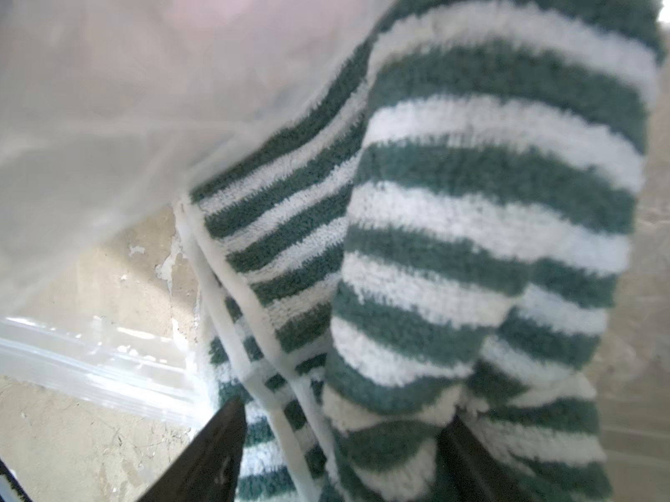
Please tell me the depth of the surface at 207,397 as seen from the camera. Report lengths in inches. around 5.6in
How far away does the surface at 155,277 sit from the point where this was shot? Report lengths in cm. around 16.6cm
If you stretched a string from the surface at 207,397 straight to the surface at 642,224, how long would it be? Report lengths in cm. around 19.1cm
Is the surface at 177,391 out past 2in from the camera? yes
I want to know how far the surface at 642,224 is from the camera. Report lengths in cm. around 9.6cm
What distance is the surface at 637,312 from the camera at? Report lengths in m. around 0.094m
